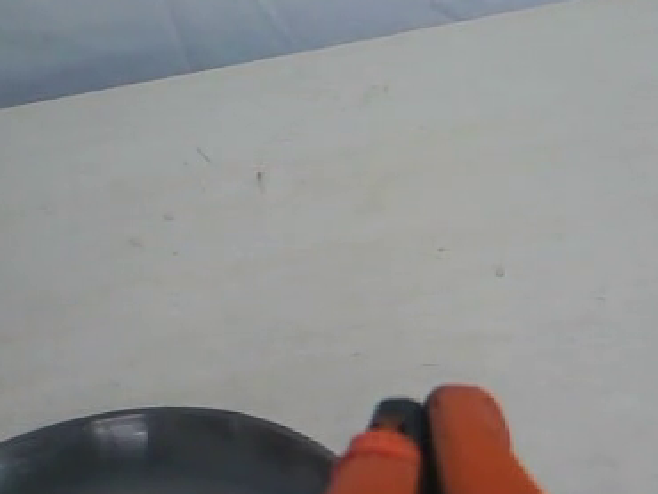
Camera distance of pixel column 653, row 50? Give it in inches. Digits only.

21.9

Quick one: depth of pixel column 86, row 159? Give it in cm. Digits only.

60.4

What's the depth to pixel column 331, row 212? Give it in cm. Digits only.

48.9

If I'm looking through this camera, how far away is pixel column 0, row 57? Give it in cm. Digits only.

72.0

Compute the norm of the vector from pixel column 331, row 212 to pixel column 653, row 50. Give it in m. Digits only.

0.247

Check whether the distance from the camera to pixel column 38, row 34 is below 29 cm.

nope

